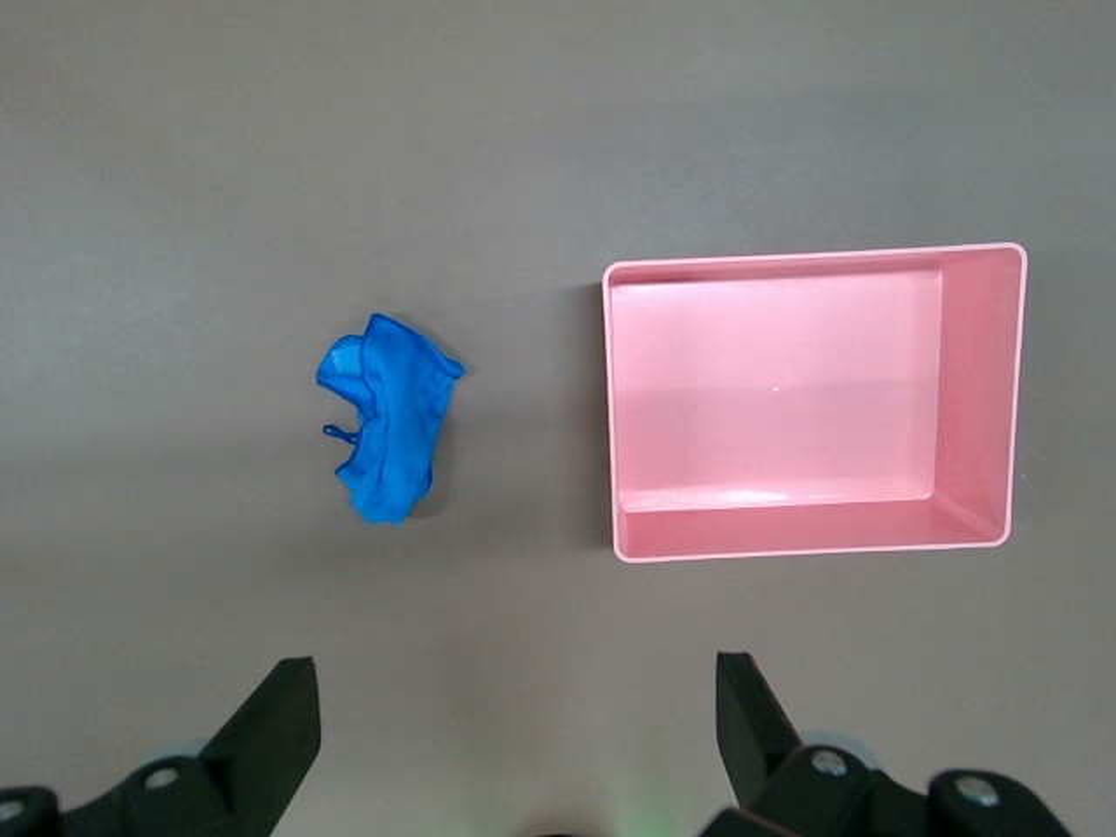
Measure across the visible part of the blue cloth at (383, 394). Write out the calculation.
Physical size ≈ 16.8 cm
Edges: (352, 501), (404, 325)
Size in pixels = √((404 − 352)² + (501 − 325)²) = 184 px
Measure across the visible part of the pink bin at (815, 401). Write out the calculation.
Physical size ≈ 33.0 cm
Edges: (610, 412), (1016, 393)
Size in pixels = √((1016 − 610)² + (412 − 393)²) = 406 px
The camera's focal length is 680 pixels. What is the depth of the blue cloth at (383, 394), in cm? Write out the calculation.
Distance = focal length × physical size ÷ size in pixels = 680 × 16.8 ÷ 184 = 62.1 cm
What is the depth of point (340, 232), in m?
0.61
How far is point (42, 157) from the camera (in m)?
0.60
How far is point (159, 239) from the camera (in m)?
0.61
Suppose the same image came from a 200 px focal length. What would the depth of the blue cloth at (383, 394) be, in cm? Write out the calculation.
Distance = focal length × physical size ÷ size in pixels = 200 × 16.8 ÷ 184 = 18.3 cm
